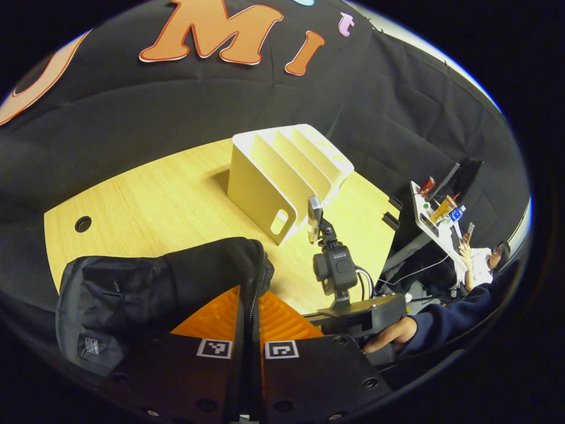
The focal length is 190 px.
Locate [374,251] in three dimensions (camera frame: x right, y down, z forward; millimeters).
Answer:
(310, 141, 559)

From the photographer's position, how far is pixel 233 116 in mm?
613

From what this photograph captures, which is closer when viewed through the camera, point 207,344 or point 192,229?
point 207,344

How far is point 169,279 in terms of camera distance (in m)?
0.25

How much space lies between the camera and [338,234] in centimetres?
55.6

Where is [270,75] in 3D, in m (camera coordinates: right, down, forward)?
(-0.010, -0.583, 0.535)

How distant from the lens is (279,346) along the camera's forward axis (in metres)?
0.06

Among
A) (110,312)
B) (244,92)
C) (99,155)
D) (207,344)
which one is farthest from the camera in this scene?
(244,92)

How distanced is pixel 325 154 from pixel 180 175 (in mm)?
451

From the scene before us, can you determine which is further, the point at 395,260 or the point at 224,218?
the point at 395,260

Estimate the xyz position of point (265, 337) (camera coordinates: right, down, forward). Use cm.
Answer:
(-0.5, 7.1, 7.5)

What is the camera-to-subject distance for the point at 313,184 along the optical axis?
0.51 meters

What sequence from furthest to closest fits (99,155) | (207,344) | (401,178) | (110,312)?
(401,178) > (99,155) > (110,312) > (207,344)

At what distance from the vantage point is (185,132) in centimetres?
51.9

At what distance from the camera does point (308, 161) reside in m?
0.48

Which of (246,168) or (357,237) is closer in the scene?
(246,168)

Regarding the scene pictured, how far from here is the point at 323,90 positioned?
75.4 cm

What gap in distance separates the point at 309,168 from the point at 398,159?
3.270 ft

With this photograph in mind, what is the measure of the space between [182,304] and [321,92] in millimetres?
1064

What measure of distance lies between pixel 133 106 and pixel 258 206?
17.95 inches

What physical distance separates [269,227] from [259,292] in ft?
1.07

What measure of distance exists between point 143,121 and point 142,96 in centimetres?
9.2

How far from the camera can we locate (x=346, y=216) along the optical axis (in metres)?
0.63
